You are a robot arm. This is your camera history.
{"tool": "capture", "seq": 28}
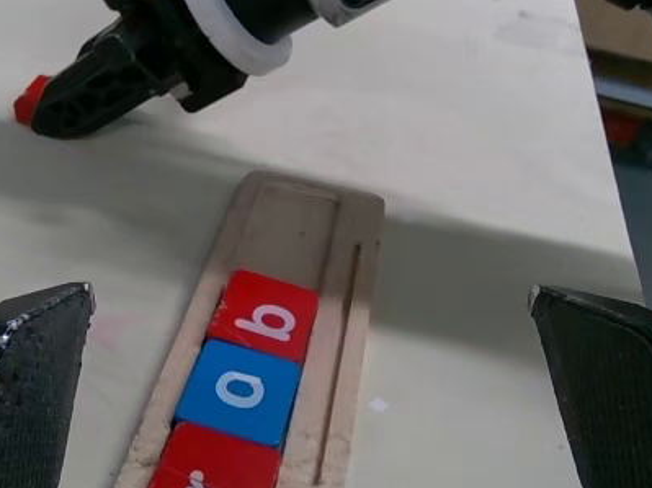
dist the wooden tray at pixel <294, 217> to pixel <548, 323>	17.1 centimeters
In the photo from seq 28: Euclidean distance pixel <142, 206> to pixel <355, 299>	9.5 centimeters
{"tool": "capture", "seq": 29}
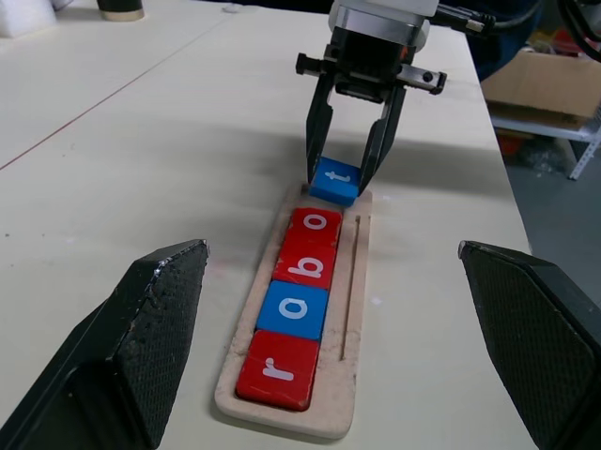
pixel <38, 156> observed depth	29.5 centimeters
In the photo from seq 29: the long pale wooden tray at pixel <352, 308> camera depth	19.7 centimeters
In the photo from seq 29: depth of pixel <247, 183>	28.1 centimeters
